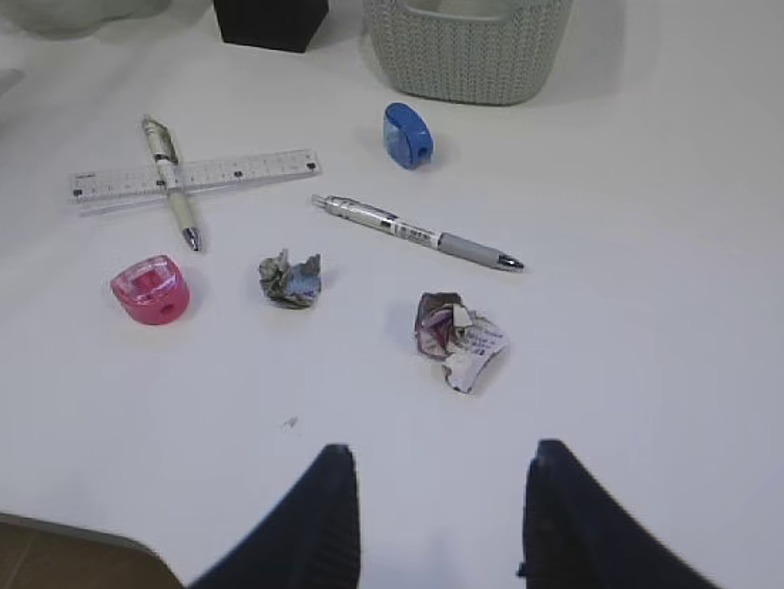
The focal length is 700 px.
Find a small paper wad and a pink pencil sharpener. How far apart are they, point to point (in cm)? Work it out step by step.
Small paper wad: at (456, 335), depth ~ 38.8 cm
Pink pencil sharpener: at (151, 288), depth ~ 40.9 cm
Gap across the image ~ 17.9 cm
Depth gap = 40.9 - 38.8 = 2.1 cm
Distance = sqrt(gap across the image**2 + depth gap**2) = sqrt(17.9**2 + 2.1**2) = 18.0 cm
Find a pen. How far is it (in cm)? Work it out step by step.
Position in the image: (345, 207)
Edges: (312, 197), (522, 269)
Apparent span = sqrt((522 - 312)**2 + (269 - 197)**2) = 222 px
Actual span ~ 15.0 cm
Distance from the camera = focal length * actual span / apparent span = 700 * 15.0 / 222 = 47.3 cm
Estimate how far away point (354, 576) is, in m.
0.111
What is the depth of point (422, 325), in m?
0.382
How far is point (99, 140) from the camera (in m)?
0.513
